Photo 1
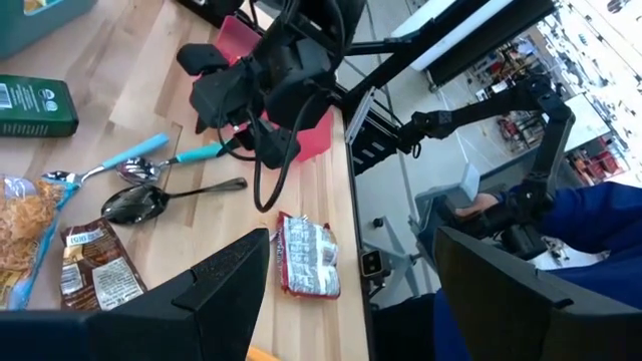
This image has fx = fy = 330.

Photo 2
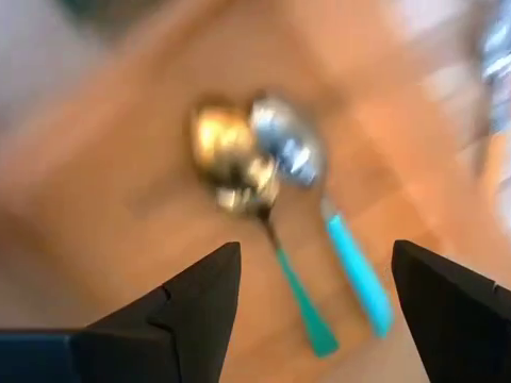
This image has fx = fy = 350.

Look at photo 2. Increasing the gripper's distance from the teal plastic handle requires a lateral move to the left.
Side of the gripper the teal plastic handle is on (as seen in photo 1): left
